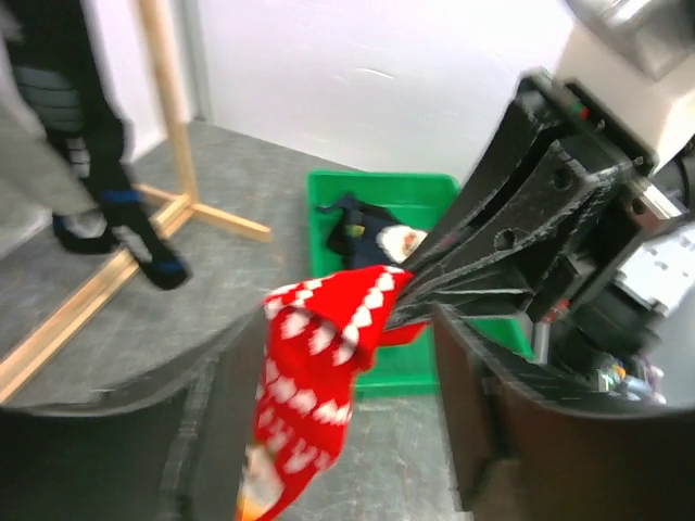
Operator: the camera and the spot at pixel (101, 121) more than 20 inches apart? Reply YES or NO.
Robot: NO
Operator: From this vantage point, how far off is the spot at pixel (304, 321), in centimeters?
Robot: 18.0 centimeters
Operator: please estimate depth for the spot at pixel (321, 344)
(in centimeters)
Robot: 18.0 centimeters
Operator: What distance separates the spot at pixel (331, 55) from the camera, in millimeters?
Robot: 720 millimeters
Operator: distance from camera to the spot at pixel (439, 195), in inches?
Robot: 28.6 inches
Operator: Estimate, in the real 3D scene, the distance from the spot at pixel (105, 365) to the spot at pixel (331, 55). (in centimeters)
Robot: 58.1 centimeters
